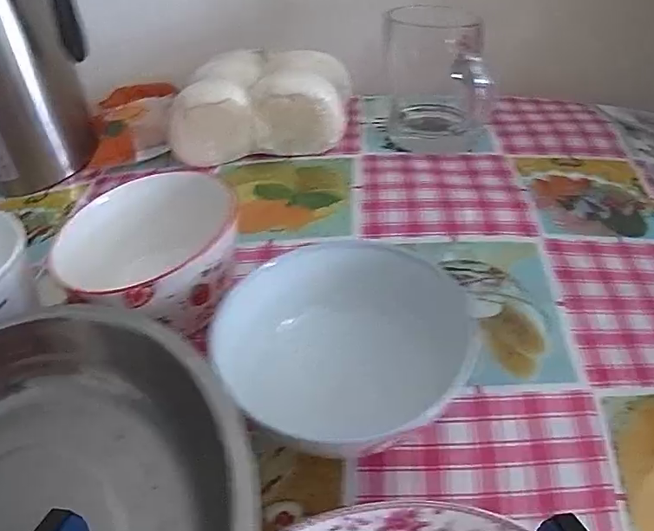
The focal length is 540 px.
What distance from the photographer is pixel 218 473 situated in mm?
175

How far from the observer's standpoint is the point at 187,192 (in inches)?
12.91

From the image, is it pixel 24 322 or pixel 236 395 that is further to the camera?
pixel 24 322

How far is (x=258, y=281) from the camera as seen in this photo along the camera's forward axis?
0.256 m

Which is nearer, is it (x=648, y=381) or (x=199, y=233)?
(x=648, y=381)

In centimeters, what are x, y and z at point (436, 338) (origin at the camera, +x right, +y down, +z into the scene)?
(5.0, 3.2, 23.6)

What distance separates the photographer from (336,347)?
0.252 meters

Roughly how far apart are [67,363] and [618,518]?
0.881 feet

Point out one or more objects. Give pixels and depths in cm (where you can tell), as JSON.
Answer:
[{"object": "steel pan", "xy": [36, 484], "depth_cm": 20.1}, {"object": "pale blue bowl", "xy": [341, 346], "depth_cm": 25.3}, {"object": "red-patterned bowl", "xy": [146, 242], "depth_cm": 34.1}, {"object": "steel thermos", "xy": [11, 93], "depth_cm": 42.1}, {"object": "glass mug", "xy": [432, 80]}]

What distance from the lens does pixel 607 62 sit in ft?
1.724

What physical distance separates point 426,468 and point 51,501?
17.1cm

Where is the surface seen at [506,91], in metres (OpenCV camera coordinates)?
(0.203, -0.204, 0.564)

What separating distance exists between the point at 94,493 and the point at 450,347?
166mm

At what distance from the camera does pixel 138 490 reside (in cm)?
19.3

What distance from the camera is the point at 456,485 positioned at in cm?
21.9

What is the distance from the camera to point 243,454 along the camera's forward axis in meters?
0.171

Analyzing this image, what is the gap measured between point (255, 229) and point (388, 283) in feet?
0.475
